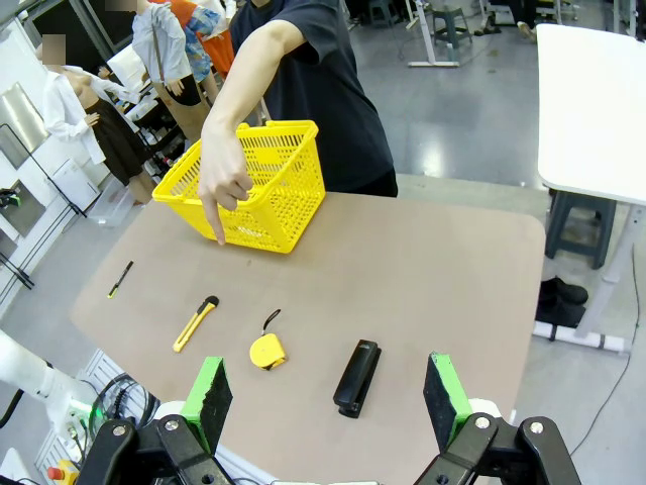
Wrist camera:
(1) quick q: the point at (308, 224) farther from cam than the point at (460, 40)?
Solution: nope
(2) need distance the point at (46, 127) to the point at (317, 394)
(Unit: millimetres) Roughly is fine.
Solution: About 2370 mm apart.
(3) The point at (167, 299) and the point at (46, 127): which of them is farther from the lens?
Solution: That would be the point at (46, 127).
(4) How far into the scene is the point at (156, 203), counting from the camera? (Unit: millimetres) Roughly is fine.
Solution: Depth: 1152 mm.
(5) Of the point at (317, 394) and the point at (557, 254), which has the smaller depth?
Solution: Going with the point at (317, 394).
